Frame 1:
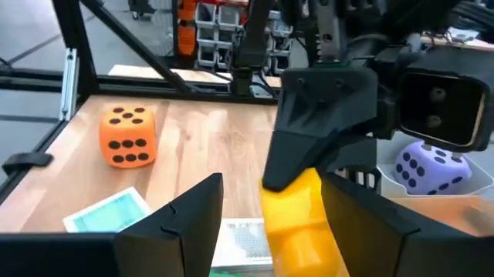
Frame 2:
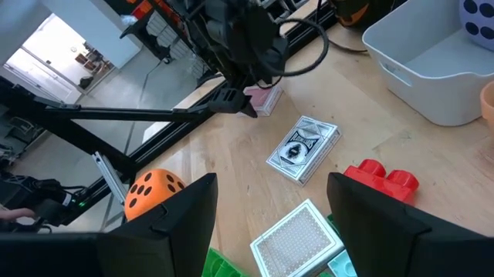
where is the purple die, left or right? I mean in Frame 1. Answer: right
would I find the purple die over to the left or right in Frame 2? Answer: right
